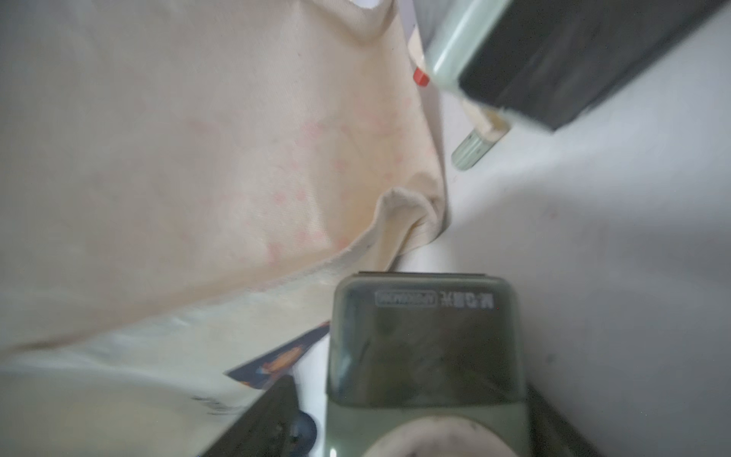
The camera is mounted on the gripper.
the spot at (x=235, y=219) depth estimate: 12.0cm
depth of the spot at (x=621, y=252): 6.5cm
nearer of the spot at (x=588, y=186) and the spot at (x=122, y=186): the spot at (x=588, y=186)
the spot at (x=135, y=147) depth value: 11.0cm
